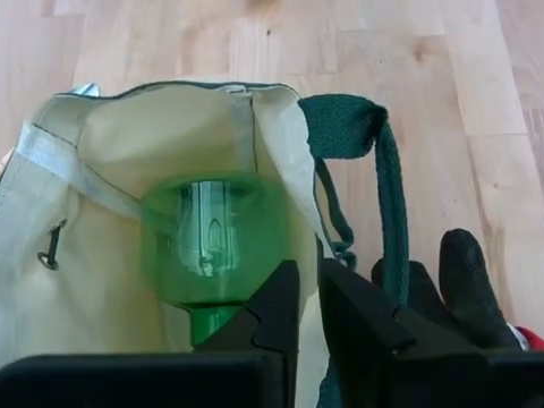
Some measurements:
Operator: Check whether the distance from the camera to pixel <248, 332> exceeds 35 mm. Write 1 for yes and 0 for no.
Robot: 1
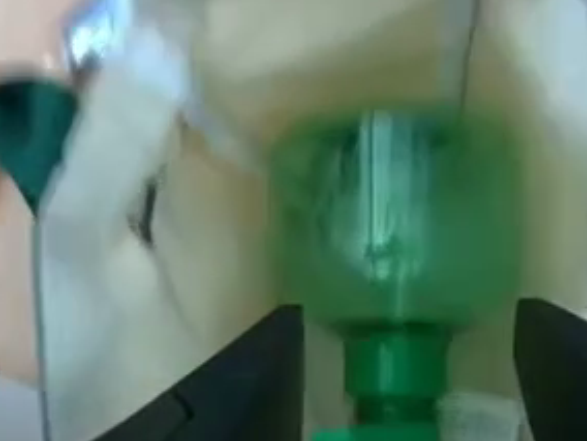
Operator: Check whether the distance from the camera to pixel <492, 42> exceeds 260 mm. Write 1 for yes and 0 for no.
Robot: 0
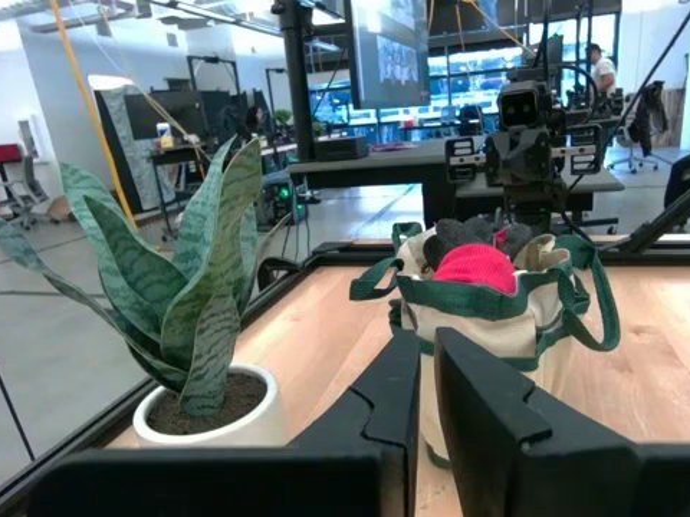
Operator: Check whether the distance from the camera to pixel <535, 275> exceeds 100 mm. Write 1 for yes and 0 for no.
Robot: 1
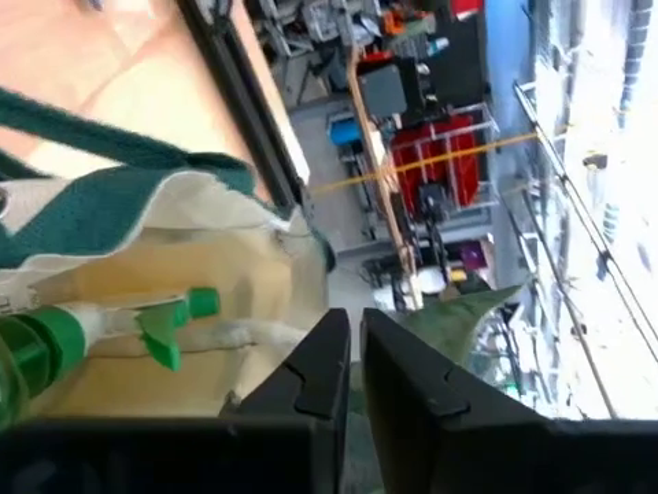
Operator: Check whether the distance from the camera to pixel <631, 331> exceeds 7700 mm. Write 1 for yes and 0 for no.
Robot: 0
